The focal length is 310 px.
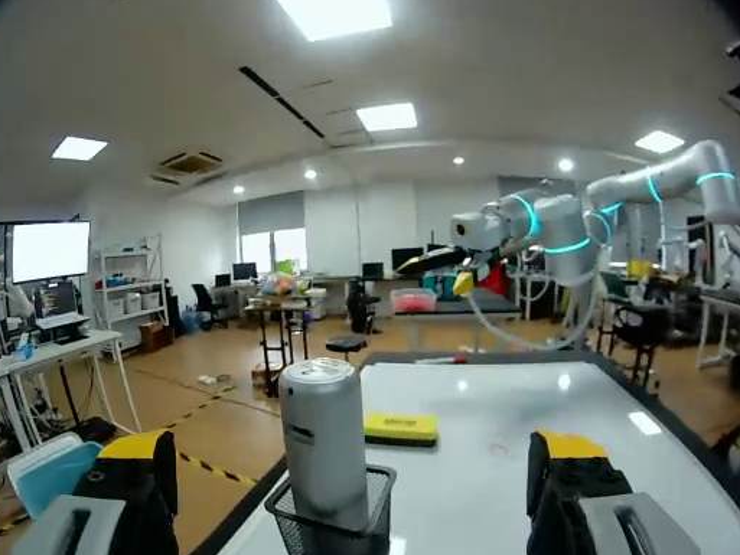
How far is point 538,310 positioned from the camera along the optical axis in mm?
4404

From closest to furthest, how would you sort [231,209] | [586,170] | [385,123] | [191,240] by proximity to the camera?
[385,123] < [586,170] < [191,240] < [231,209]

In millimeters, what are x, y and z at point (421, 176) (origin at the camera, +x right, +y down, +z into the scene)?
(898, -1750, 5026)

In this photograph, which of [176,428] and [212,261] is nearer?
[176,428]

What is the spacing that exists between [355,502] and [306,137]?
154.83 inches

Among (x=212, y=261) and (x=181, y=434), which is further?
(x=212, y=261)

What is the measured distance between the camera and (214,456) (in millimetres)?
1368

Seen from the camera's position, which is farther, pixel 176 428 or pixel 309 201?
pixel 309 201

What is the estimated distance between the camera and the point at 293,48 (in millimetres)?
1733

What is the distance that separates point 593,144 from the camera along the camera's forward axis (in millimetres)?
3126

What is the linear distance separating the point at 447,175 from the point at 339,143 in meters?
2.12

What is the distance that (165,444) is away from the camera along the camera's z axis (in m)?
0.07

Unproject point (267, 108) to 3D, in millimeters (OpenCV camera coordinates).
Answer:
(-990, -1714, 2599)

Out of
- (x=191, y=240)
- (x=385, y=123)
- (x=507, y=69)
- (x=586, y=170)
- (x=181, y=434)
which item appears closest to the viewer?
(x=181, y=434)

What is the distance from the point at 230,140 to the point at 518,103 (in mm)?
3259

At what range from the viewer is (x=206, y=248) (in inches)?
207.30

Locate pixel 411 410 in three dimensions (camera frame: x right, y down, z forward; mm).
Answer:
(75, 231, 496)

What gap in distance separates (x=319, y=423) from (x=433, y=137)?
4.12m

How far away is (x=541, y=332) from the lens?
3.51m

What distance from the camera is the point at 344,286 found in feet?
18.34

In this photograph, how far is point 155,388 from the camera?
2214 mm

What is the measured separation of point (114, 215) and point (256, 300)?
3432mm

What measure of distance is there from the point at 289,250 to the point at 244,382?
130.47 inches
